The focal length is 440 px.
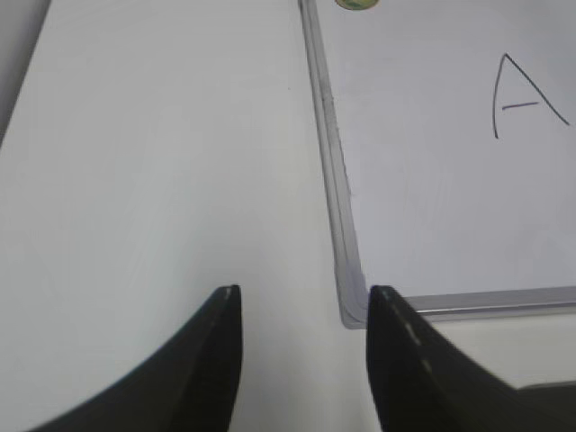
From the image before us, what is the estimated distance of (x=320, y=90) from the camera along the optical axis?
1.524 ft

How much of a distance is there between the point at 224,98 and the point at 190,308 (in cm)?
22.9

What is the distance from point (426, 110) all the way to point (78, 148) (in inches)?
13.69

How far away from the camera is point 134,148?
43.9cm

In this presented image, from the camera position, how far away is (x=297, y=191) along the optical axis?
401mm

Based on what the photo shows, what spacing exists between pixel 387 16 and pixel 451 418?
1.747ft

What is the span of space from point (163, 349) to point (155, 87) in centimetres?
44.3

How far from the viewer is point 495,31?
49.8cm

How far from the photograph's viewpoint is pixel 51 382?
0.322 meters

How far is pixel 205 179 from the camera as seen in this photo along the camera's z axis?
41.4 centimetres

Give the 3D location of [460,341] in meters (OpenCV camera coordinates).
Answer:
(0.125, 0.101, 0.323)

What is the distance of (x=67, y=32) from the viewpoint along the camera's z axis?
21.54 inches

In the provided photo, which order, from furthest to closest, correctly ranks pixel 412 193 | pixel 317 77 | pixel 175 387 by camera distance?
1. pixel 317 77
2. pixel 412 193
3. pixel 175 387

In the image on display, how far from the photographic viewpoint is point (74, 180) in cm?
42.2

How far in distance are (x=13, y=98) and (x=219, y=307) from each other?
52.6 cm

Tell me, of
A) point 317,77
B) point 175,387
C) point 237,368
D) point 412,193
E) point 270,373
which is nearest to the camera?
point 175,387

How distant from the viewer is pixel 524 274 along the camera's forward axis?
34.5 centimetres

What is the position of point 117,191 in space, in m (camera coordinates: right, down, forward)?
(-0.158, -0.009, 0.412)

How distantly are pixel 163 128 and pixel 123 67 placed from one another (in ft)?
0.370

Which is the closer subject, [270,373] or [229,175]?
[270,373]

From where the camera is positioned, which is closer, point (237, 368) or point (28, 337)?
point (237, 368)

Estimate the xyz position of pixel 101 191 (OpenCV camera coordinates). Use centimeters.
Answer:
(-17.3, -0.9, 41.3)

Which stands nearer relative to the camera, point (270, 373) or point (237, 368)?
point (237, 368)
